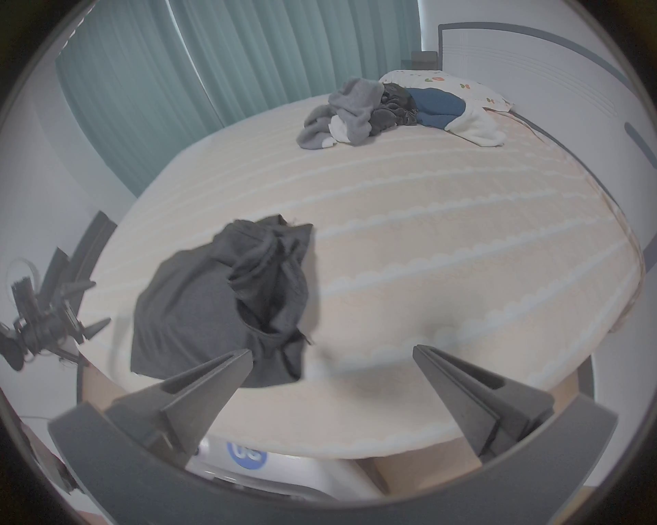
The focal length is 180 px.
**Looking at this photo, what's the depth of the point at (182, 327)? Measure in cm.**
17.0 cm.

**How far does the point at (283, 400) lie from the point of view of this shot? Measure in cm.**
13.1 cm.

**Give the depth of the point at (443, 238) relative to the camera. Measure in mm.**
183 mm.

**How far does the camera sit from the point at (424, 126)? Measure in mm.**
352 mm.

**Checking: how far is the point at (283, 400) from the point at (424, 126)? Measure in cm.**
59.6 cm.

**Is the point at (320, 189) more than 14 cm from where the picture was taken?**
Yes.

